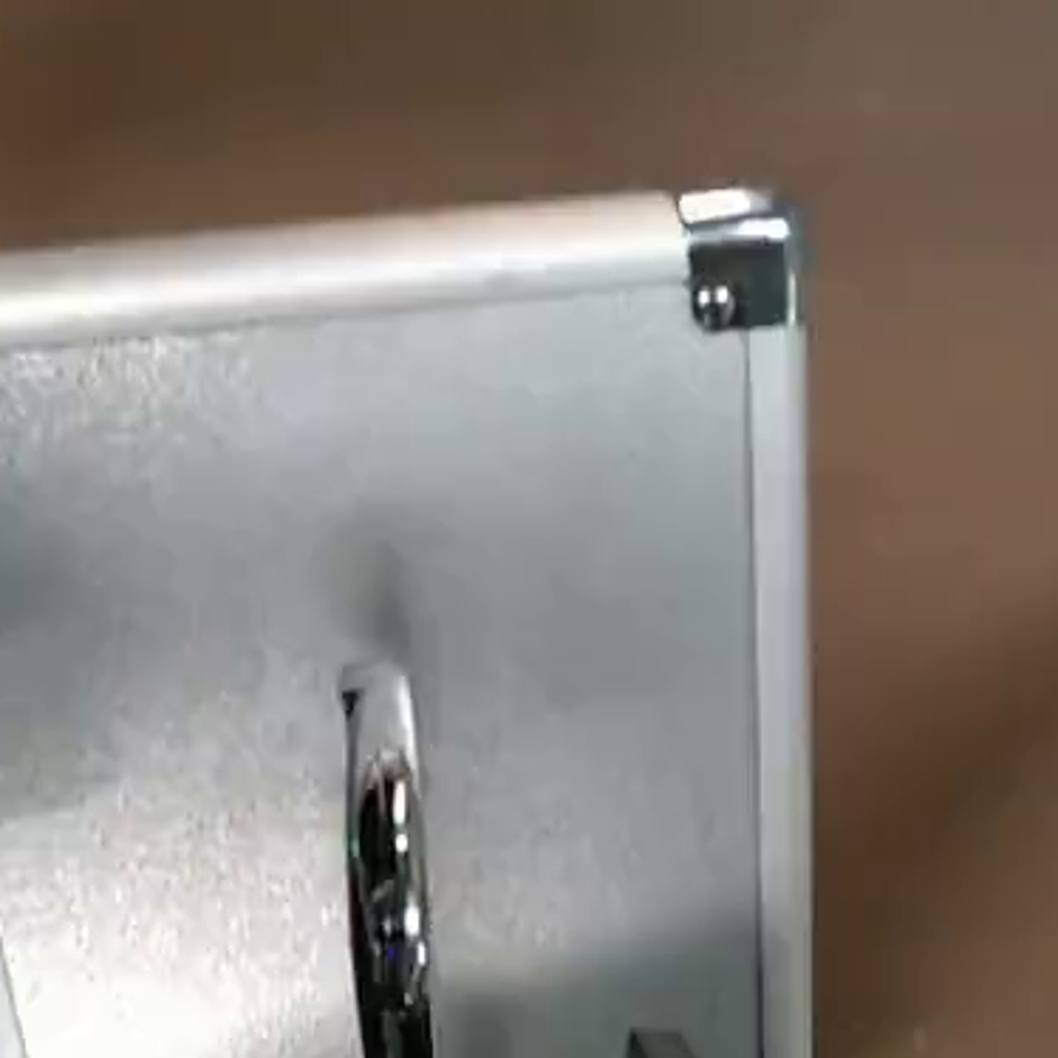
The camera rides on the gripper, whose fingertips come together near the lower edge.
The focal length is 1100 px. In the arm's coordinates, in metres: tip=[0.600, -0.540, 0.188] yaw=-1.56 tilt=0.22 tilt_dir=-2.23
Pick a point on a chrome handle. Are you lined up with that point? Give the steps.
Chrome handle: at (391, 971)
Spot straight below the gripper: (293, 946)
Offset right in the image ≈ 0.013 m
Offset up in the image ≈ 0.007 m (measured in the arm's xy plane; from this camera angle, the point appears below the landing spot)
Image right, in the arm's axes = (cos(yaw), sin(yaw)) = (cos(-1.56), sin(-1.56)) = (0.011, -1.000)
Image up, in the arm's axes = (-sin(yaw), cos(yaw)) = (1.000, 0.011)
Move = offset right × image right + offset up × image up = 0.013 × (0.011, -1.000) + 0.007 × (1.000, 0.011) = (0.007, -0.013) m
Goal = tip + move = (0.600, -0.540) + (0.007, -0.013) = (0.607, -0.553) m
Distance to move = √(0.007² + (-0.013)²) = 0.015 m
Lined up (within 0.02 m)? 0.015 < 0.02, so yes
